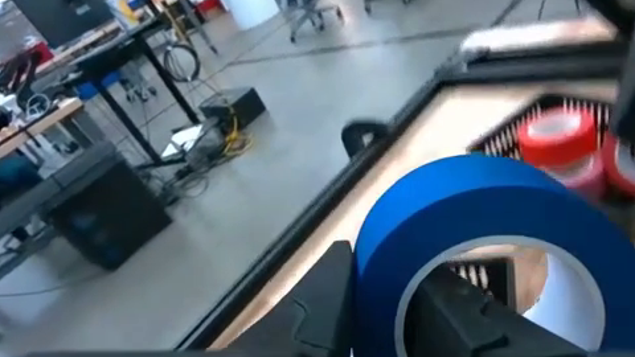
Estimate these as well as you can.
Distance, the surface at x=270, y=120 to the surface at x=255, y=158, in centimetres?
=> roughly 49.1cm
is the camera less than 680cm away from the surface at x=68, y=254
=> yes
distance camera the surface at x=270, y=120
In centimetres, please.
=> roughly 322.1cm
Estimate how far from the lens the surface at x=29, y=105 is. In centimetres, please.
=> roughly 262.6cm
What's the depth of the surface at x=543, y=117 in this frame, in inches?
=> roughly 15.2in
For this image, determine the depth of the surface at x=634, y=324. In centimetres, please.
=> roughly 8.4cm
